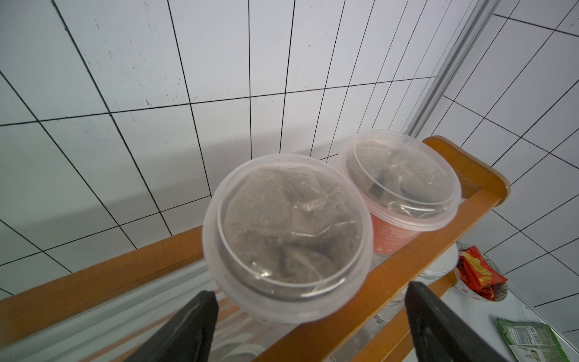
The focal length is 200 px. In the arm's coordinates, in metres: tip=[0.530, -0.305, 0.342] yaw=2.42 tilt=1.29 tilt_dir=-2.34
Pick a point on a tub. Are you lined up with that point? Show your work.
Tub: at (286, 238)
Going straight down, the gripper lands at: (296, 295)
Offset right in the image ≈ -0.008 m
Offset up in the image ≈ 0.013 m
Image right, in the arm's axes = (cos(yaw), sin(yaw)) = (cos(2.42), sin(2.42)) = (-0.751, 0.661)
Image up, in the arm's axes = (-sin(yaw), cos(yaw)) = (-0.661, -0.751)
Move = offset right · image right + offset up · image up = -0.008 · (-0.751, 0.661) + 0.013 · (-0.661, -0.751) = (-0.003, -0.015) m
Goal = tip + move = (0.530, -0.305) + (-0.003, -0.015) = (0.527, -0.320) m
Length of the move = √((-0.003)² + (-0.015)²) = 0.015 m
Lined up (within 0.02 m)? 0.015 < 0.02, so yes
